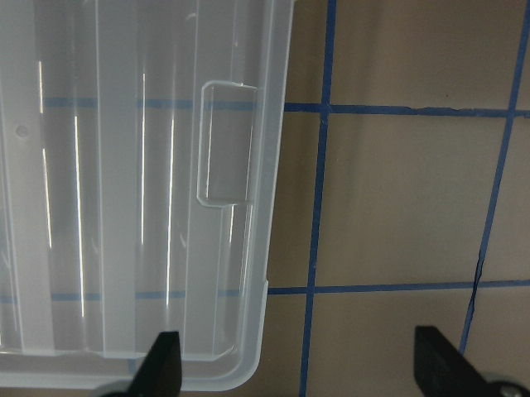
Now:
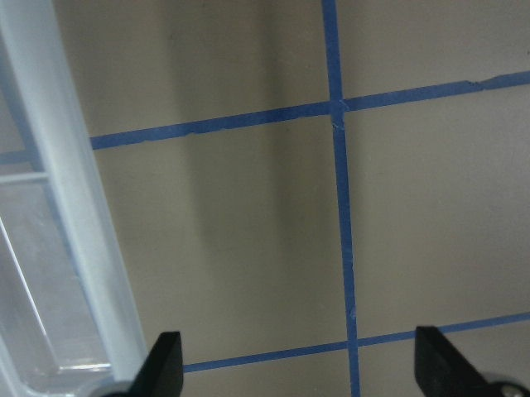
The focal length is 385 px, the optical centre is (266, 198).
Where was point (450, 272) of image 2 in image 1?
[386, 242]
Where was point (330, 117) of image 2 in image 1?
[319, 114]
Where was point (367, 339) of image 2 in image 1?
[320, 288]
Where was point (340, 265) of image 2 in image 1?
[310, 224]
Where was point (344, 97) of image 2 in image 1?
[330, 103]
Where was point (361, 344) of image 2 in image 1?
[316, 291]
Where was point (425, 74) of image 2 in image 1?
[382, 98]
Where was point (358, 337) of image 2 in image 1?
[315, 285]
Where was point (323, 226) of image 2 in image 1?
[303, 191]
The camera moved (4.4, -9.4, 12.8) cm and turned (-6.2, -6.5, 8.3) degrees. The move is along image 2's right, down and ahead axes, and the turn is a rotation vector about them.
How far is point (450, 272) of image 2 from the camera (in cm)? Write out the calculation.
Same point in image 1: (386, 242)
Lens distortion: small
Without the rotation = (386, 242) rotated by (6.2, 6.5, -8.3) degrees = (438, 180)
Shift in y = 180 - 272 = -92 px
Pixels from centre = 180 - 198 = -18 px
Depth = (focal length * move down - pixels from centre * move ahead) / shift = (385 * (-9.4) - (-18) * 12.8) / (-92) = (-3619 - (-230.4)) / (-92) = -3388.6 / (-92) = 36.8 cm
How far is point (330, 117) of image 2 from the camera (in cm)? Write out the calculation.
Same point in image 1: (319, 114)
Lens distortion: small
Without the rotation = (319, 114) rotated by (6.2, 6.5, -8.3) degrees = (350, 56)
Shift in y = 56 - 117 = -61 px
Pixels from centre = 56 - 198 = -142 px
Depth = (focal length * move down - pixels from centre * move ahead) / shift = (385 * (-9.4) - (-142) * 12.8) / (-61) = (-3619 - (-1817.6)) / (-61) = -1801.4 / (-61) = 29.5 cm
